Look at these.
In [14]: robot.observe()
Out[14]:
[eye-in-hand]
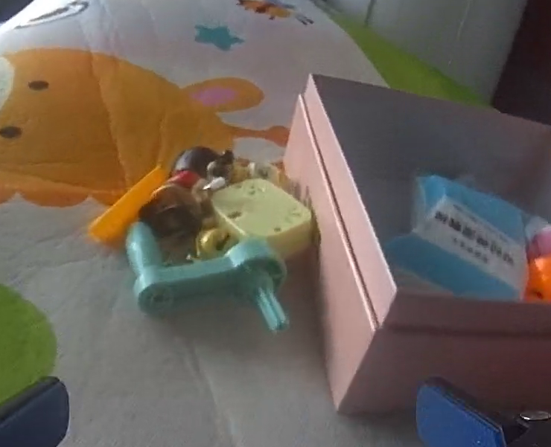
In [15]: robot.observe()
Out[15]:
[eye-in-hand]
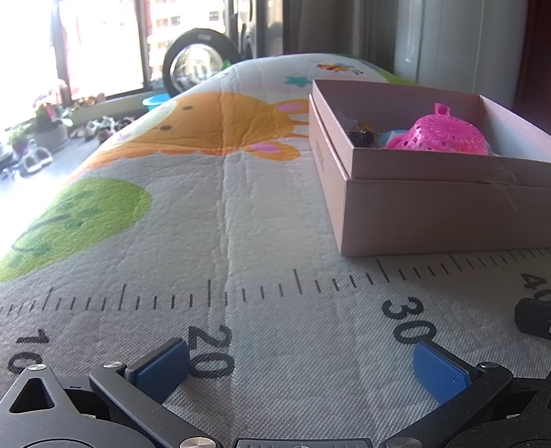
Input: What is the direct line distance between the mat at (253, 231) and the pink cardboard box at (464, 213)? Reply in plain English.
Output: The real-world distance between the mat at (253, 231) and the pink cardboard box at (464, 213) is approximately 13.3 centimetres.
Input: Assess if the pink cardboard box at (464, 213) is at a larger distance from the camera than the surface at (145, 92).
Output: No.
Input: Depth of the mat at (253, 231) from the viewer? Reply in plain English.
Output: In this image, the depth of the mat at (253, 231) is roughly 23.0 centimetres.
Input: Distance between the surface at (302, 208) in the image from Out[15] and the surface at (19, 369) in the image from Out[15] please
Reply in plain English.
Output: Straight-line distance, the surface at (302, 208) in the image from Out[15] to the surface at (19, 369) in the image from Out[15]: 21.0 centimetres.
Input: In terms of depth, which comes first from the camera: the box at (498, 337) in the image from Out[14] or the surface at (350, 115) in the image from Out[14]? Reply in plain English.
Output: For the box at (498, 337) in the image from Out[14] versus the surface at (350, 115) in the image from Out[14], closer to the camera is the box at (498, 337) in the image from Out[14].
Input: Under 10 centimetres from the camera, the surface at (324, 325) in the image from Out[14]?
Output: No.
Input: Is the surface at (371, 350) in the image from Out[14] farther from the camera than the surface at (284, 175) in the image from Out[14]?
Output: No.
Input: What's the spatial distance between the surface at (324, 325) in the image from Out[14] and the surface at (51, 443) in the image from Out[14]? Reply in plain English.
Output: The 3D distance between the surface at (324, 325) in the image from Out[14] and the surface at (51, 443) in the image from Out[14] comes to 15.5 centimetres.
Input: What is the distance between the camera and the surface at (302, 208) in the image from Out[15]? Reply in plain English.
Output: Seen from the camera, the surface at (302, 208) in the image from Out[15] lies at a depth of 25.1 centimetres.
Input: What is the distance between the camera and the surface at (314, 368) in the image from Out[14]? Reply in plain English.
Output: Along the camera's viewing axis, the surface at (314, 368) in the image from Out[14] is 23.7 centimetres out.
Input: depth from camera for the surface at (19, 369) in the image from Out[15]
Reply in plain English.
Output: From the lens, the surface at (19, 369) in the image from Out[15] is about 13.3 centimetres away.
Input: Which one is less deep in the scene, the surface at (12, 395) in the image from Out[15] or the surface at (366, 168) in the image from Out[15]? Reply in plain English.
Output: The nearer to the camera, of the surface at (12, 395) in the image from Out[15] and the surface at (366, 168) in the image from Out[15], is the surface at (12, 395) in the image from Out[15].
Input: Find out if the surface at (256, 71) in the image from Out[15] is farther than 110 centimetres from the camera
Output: No.
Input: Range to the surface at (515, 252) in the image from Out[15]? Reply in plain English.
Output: The surface at (515, 252) in the image from Out[15] appears at a camera distance of 20.1 centimetres.
